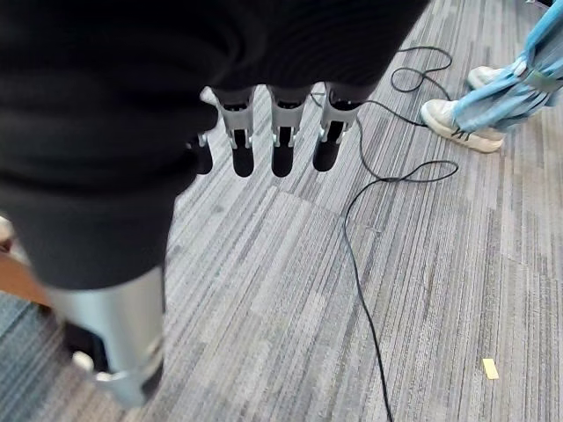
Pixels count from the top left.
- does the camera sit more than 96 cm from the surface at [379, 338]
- nope
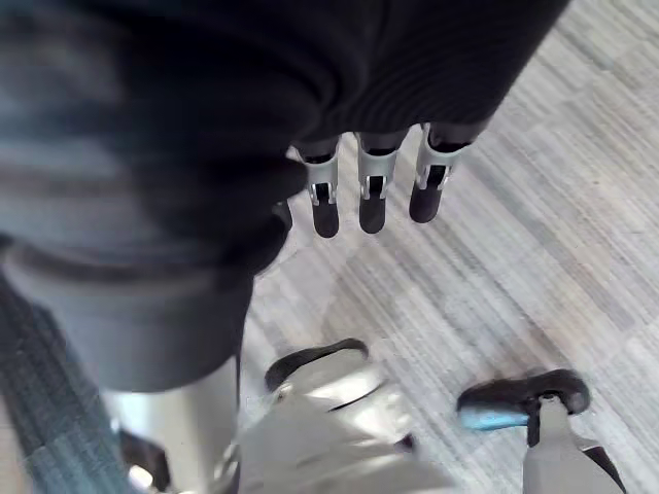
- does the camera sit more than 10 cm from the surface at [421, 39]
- nope
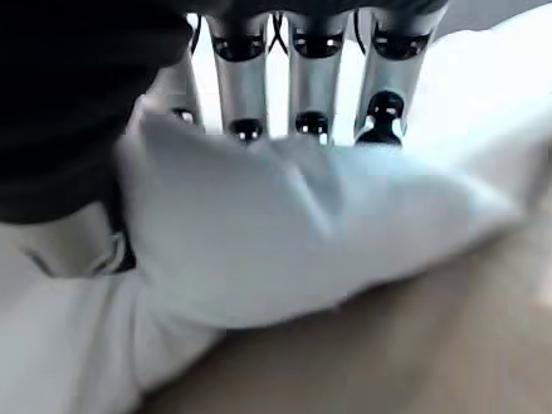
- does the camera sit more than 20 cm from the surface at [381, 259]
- nope
